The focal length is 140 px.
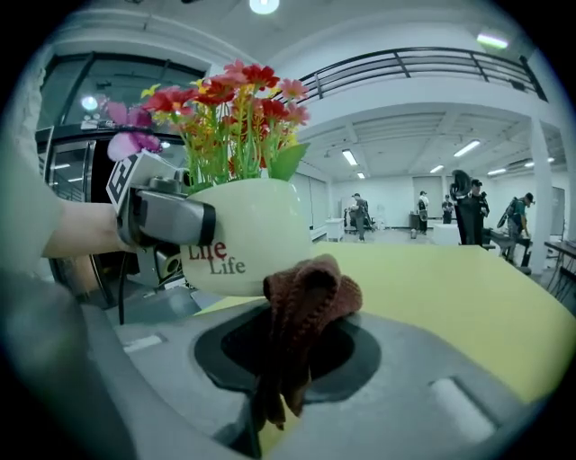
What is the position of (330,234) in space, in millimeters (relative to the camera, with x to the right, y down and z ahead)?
(1435, 82, 4654)

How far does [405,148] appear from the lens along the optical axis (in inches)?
107.46

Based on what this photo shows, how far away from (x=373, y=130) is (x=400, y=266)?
3203 mm

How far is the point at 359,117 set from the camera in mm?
1626

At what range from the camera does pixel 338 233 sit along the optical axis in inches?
178.60

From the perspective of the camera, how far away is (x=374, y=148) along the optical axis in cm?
305.1

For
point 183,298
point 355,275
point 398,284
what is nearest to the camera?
point 398,284

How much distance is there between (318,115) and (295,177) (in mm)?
2478

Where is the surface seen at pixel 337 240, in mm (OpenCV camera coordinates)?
(1674, 269, 4575)

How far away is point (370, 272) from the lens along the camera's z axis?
0.44 meters

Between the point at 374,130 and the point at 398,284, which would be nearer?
the point at 398,284

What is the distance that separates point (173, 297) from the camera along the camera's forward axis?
4.896 ft

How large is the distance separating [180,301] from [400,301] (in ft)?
7.37

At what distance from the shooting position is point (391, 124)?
6.115ft

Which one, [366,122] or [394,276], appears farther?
[366,122]

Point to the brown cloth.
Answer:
(308, 296)

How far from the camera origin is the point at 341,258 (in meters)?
0.63

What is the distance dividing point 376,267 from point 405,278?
0.417 ft
